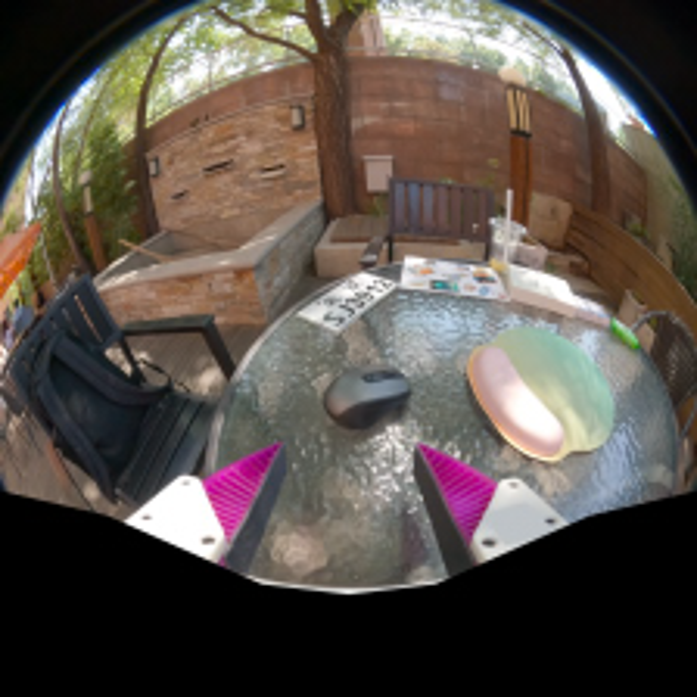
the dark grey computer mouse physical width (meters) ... 0.081
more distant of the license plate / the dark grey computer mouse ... license plate
